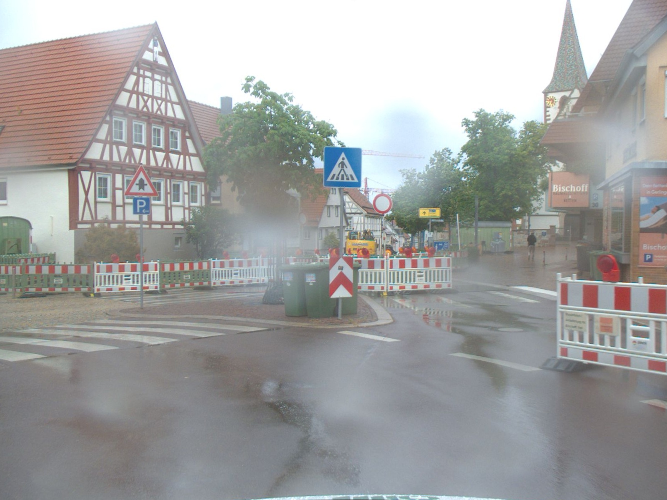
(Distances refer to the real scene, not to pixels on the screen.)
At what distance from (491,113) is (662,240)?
42.2 meters

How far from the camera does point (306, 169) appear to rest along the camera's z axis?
1723 cm

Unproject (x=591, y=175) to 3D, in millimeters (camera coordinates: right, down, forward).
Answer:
(12273, -3378, 31639)

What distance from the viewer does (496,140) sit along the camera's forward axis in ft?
195

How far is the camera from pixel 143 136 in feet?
111

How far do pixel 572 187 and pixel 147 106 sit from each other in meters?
21.2

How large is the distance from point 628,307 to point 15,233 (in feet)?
90.8

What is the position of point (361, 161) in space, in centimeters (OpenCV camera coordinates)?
(55, -162, 1298)

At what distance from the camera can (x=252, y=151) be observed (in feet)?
53.2

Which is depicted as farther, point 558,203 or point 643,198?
point 558,203

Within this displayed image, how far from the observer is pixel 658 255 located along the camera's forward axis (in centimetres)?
1826

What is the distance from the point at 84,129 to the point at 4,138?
5.62 meters

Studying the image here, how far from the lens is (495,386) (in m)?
7.06

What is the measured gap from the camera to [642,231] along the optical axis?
724 inches

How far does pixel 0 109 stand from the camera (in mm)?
35771

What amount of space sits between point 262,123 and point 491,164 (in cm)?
4411

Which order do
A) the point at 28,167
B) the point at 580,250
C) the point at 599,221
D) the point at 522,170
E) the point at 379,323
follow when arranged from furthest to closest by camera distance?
1. the point at 522,170
2. the point at 599,221
3. the point at 28,167
4. the point at 580,250
5. the point at 379,323

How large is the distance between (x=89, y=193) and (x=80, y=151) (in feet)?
6.18

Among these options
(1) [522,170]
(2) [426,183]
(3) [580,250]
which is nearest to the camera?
(3) [580,250]

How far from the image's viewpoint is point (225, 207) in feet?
136

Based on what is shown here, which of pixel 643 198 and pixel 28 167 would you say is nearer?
pixel 643 198

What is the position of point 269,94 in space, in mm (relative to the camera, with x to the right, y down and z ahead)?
(-1637, -3771, 17186)

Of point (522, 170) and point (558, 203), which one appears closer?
point (558, 203)
